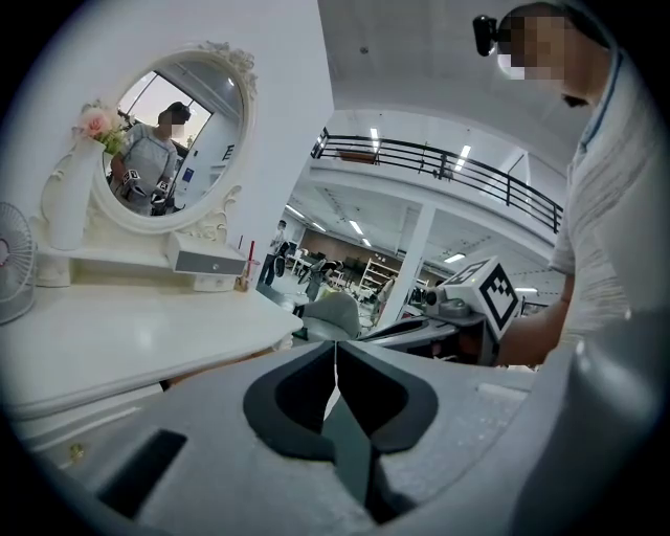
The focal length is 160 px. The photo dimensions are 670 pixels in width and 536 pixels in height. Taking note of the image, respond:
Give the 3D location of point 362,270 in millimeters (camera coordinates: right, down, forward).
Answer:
(776, 148, 4582)

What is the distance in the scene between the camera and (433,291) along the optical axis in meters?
0.183

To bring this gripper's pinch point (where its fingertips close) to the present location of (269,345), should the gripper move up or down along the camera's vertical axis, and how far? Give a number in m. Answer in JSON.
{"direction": "down", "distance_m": 0.177}

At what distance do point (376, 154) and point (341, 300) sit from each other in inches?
124.72

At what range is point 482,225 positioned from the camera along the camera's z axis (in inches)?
80.01

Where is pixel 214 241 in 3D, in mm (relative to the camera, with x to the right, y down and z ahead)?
(-479, -95, 528)

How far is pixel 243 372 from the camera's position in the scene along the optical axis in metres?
0.063

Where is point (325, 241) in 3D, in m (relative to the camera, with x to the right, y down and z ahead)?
(-0.346, -0.755, 4.856)

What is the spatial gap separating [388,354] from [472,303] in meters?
0.110

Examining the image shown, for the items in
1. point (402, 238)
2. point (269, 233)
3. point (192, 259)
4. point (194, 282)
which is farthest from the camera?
point (402, 238)

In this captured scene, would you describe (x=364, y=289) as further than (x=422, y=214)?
Yes

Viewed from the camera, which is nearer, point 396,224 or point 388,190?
point 388,190

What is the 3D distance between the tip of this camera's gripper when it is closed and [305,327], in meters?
1.233

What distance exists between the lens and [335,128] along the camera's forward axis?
10.821 ft

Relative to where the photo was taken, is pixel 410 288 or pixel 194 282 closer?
pixel 194 282

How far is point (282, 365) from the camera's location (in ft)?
0.236

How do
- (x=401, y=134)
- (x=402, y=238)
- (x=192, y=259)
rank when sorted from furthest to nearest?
1. (x=402, y=238)
2. (x=401, y=134)
3. (x=192, y=259)

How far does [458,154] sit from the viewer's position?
2480mm

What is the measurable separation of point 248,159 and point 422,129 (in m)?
3.989

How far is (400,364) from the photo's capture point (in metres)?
0.070

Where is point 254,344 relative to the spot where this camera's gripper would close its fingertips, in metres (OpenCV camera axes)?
(-0.221, 0.155, 0.253)

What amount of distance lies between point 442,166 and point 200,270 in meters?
3.805

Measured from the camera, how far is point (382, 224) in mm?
3926

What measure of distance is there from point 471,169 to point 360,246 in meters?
3.402

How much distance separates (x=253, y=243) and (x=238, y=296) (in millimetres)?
233

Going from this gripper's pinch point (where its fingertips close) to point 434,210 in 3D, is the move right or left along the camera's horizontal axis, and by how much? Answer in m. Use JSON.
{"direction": "right", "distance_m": 1.626}

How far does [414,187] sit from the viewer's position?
2438 millimetres
